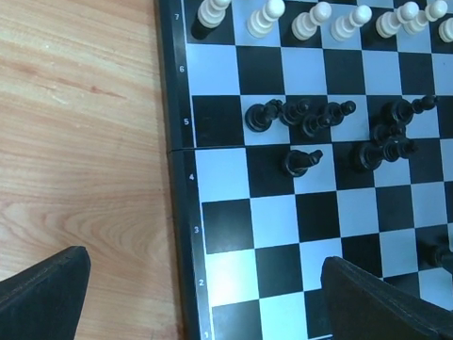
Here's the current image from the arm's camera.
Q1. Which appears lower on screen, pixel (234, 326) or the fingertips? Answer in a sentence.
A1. Pixel (234, 326) is lower in the image.

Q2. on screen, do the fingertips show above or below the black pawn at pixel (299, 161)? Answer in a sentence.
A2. The fingertips appear below the black pawn at pixel (299, 161) in the picture.

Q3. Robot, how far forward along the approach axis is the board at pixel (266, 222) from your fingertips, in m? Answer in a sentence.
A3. The along-axis distance from the fingertips to the board at pixel (266, 222) works out to 0.078 meters.

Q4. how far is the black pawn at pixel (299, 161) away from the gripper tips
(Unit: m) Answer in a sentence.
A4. The gap from the gripper tips to the black pawn at pixel (299, 161) is around 0.130 meters.

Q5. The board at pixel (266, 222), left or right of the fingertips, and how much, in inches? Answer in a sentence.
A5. In the left-right direction, the board at pixel (266, 222) is displaced from the claw by 1.5 inches right.

